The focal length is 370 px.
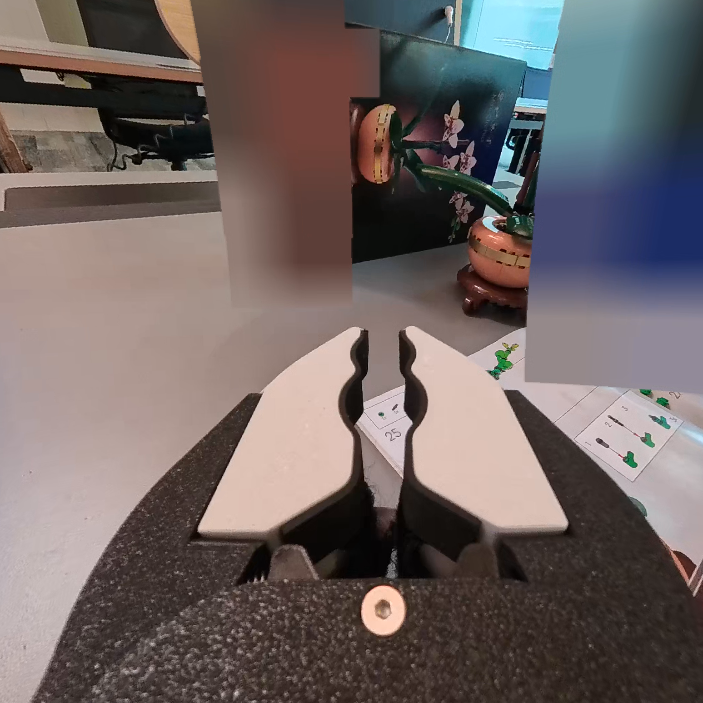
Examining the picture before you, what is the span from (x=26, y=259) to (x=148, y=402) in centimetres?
22.2

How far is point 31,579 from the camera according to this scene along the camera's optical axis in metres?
0.147

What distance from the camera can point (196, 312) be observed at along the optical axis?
0.962 feet

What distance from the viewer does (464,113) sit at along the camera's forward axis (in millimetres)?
354

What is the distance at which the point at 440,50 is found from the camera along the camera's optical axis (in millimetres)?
306

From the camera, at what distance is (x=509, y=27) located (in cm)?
444.4

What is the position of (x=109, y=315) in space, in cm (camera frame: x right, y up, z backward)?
(-17.2, 2.6, -28.3)

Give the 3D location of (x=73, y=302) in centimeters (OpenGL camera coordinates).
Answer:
(-20.2, 3.5, -29.2)

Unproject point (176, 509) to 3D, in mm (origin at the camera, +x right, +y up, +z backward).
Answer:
(-32, -29, -70)

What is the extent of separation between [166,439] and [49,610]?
0.077m

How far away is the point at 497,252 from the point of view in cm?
28.6

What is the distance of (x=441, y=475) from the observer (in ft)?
0.233

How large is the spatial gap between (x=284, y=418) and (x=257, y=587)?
0.039 meters

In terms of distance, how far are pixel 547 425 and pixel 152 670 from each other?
0.080 metres

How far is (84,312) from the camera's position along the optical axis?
0.282 meters

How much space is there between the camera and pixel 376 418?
21.9 cm

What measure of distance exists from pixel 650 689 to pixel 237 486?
0.068 m

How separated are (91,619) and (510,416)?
83 millimetres
